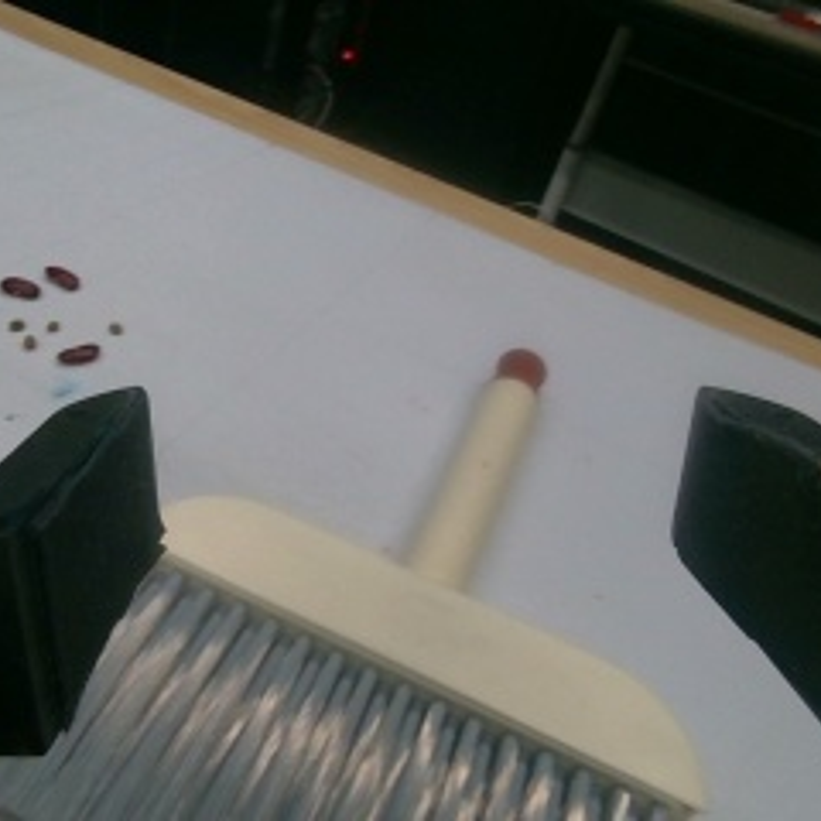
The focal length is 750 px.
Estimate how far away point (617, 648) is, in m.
0.237
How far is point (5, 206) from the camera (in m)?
0.355
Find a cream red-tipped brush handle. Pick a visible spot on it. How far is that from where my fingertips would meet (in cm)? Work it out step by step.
Where the fingertips would meet: pixel (416, 467), depth ≈ 11.2 cm
Cream red-tipped brush handle: pixel (456, 521), depth ≈ 26.2 cm
Ahead = object depth - fingertip depth = 26.2 - 11.2 = 15.0 cm
Right of the fingertips ≈ 2.6 cm
Down from the fingertips ≈ 3.0 cm
Total distance = sqrt(ahead^2 + right^2 + down^2) = sqrt(15.0^2 + 2.6^2 + 3.0^2) = 15.5 cm
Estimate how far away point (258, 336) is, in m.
0.320
